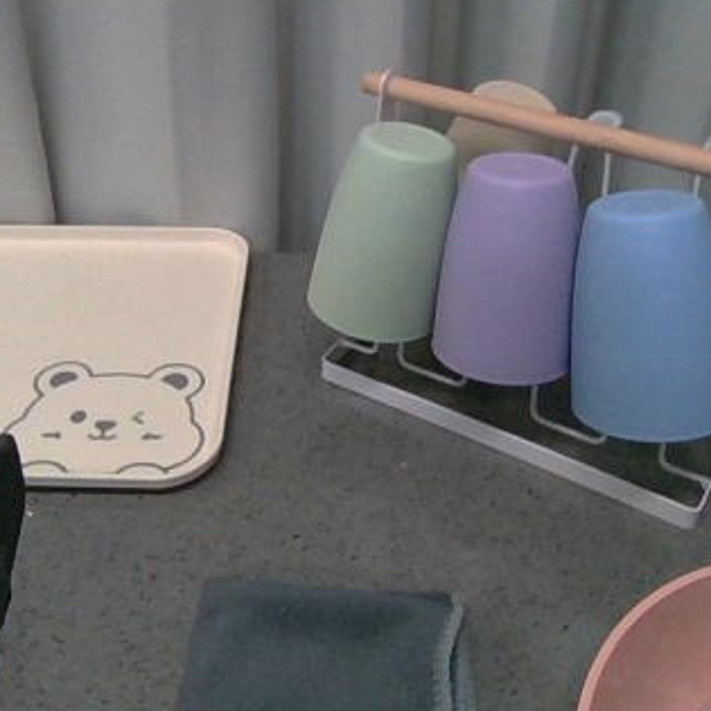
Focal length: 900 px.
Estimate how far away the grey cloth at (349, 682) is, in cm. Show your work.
Real size ≈ 12.1 cm
Opposite edges: (181, 682), (472, 682)
Size in the image = 472 - 181 = 291 px
Distance = focal length × real size / size in the image = 900 × 12.1 / 291 = 37.4 cm
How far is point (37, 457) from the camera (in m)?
0.501
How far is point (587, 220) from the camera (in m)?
0.428
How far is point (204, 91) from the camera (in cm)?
64.4
